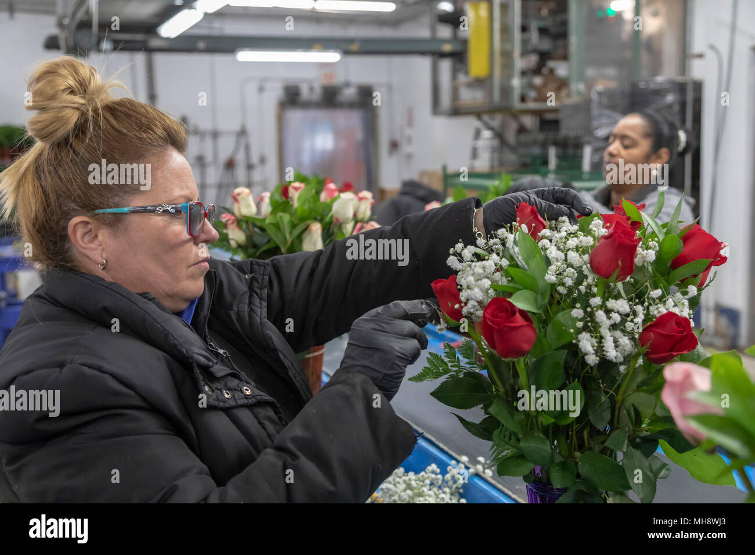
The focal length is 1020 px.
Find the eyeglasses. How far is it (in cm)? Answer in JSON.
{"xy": [183, 208], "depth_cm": 117.4}
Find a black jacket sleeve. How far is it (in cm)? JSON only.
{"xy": [362, 281], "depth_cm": 131.8}
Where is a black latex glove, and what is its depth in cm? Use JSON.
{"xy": [538, 199], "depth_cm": 119.2}
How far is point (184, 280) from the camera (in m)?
1.19
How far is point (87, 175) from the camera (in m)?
1.15
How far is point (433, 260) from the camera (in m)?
1.28
